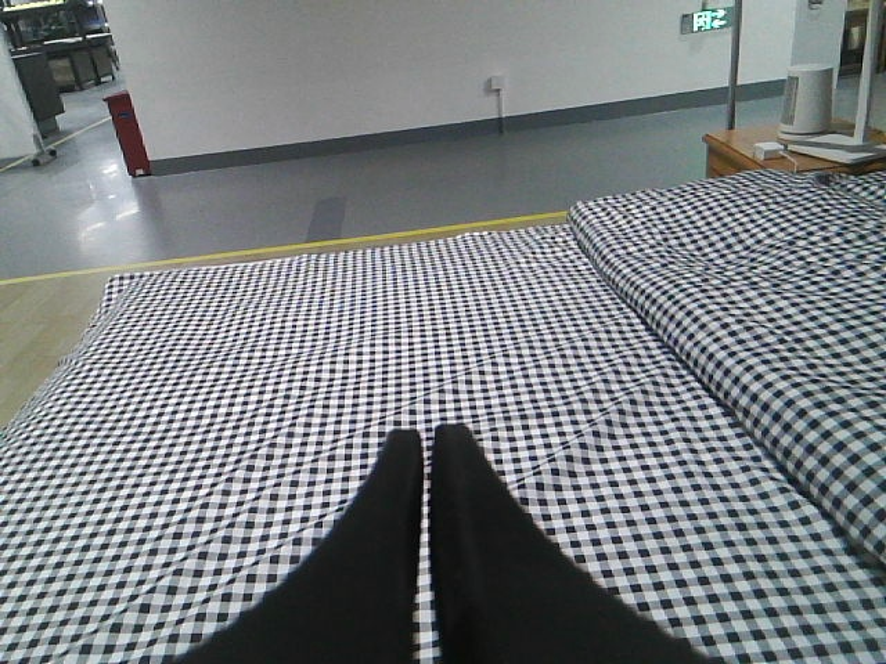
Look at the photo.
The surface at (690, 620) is 0 millimeters above the table.
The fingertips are 446 millimeters off the table.
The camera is 524 millimeters above the table.
